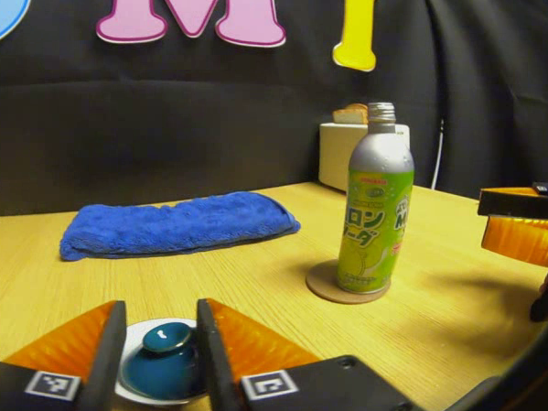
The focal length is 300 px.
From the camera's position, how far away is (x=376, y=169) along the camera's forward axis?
24.3 cm

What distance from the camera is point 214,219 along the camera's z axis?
461mm

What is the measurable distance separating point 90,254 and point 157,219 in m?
0.140

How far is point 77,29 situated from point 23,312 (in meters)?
0.488

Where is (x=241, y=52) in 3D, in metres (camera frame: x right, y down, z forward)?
(-0.045, -0.343, 0.522)

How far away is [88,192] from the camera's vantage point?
49.0cm

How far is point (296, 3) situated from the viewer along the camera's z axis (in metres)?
0.530

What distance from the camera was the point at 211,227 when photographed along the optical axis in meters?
0.430

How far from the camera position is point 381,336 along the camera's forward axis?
222 millimetres

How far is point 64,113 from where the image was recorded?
1.271ft

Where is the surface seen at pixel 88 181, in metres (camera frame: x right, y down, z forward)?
(-0.346, -0.046, 0.479)

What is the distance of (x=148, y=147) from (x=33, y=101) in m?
0.242

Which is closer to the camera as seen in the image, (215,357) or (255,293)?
(215,357)

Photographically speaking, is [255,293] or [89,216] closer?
[255,293]

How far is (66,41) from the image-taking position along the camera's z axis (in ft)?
1.062

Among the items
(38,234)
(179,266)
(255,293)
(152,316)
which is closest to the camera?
(152,316)

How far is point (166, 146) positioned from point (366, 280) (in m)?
0.450

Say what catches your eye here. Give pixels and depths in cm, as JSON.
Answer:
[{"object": "teacup lid", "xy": [162, 371], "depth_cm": 10.7}, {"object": "blue towel", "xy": [176, 223], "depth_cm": 44.2}]
